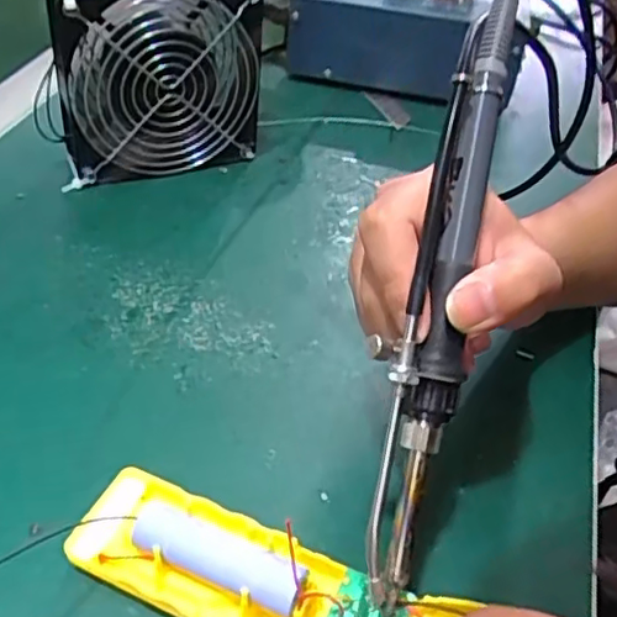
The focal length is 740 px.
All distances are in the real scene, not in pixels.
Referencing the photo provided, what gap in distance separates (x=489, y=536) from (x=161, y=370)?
170 millimetres

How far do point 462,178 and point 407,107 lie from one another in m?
0.326

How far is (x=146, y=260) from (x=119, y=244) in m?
0.021

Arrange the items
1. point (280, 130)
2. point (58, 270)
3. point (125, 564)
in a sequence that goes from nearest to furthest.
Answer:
1. point (125, 564)
2. point (58, 270)
3. point (280, 130)

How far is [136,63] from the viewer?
422 mm

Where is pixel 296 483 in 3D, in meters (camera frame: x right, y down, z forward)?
(-0.005, 0.076, 0.325)

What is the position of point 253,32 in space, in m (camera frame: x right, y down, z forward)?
(-0.033, -0.166, 0.445)

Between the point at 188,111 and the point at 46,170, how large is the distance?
0.335ft

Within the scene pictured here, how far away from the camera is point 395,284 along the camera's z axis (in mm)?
242

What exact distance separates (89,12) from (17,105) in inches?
6.88

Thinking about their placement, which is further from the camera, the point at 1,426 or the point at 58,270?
the point at 58,270

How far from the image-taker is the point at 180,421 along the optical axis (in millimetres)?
346

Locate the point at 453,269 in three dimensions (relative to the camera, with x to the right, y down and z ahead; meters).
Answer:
(0.048, -0.013, 0.248)

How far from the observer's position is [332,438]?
341 mm

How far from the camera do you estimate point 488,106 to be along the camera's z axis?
0.254 m

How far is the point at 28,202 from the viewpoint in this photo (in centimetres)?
44.9

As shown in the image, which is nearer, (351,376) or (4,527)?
(4,527)

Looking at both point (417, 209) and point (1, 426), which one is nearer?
point (417, 209)

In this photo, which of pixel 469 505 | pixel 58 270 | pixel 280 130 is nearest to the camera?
pixel 469 505

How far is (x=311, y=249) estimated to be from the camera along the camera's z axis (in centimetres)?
44.2

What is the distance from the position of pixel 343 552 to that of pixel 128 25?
298mm

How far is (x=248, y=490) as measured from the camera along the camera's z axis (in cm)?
32.2

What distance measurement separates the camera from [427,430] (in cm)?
24.7
